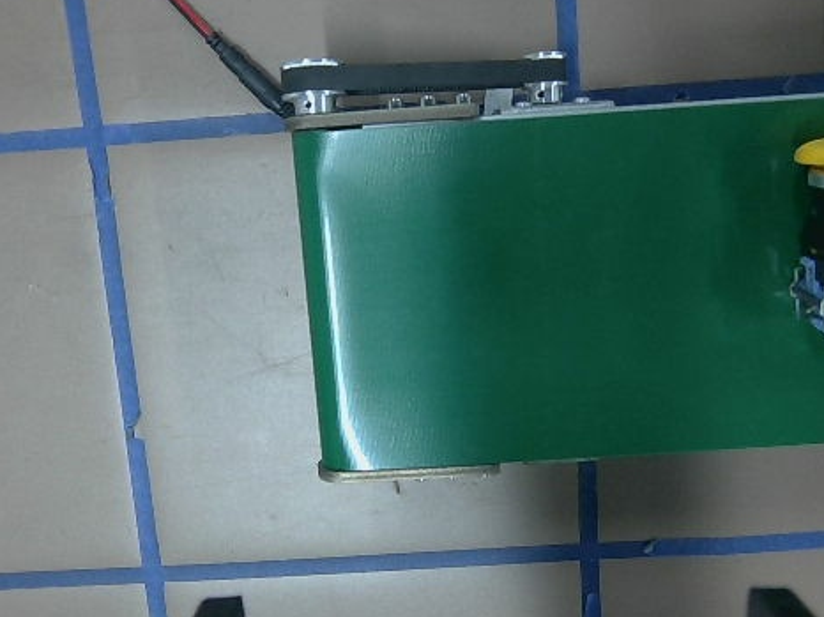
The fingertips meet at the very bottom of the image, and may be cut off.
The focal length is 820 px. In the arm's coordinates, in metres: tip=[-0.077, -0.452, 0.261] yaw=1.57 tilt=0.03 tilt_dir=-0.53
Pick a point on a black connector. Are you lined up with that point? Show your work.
Black connector: pixel (266, 91)
Going straight down, the gripper lands at: (465, 384)
Error right in the image ≈ -0.094 m
Error up in the image ≈ 0.133 m
Image right, in the arm's axes = (cos(yaw), sin(yaw)) = (cos(1.57), sin(1.57)) = (0.001, 1.000)
Image up, in the arm's axes = (-sin(yaw), cos(yaw)) = (-1.000, 0.001)
Move = error right * image right + error up * image up = -0.094 * (0.001, 1.000) + 0.133 * (-1.000, 0.001) = (-0.133, -0.094) m
Target = tip + move = (-0.077, -0.452) + (-0.133, -0.094) = (-0.210, -0.546) m
Length of the move = sqrt((-0.133)^2 + (-0.094)^2) = 0.163 m
Lined up (within 0.02 m)? 0.163 >= 0.02, so no
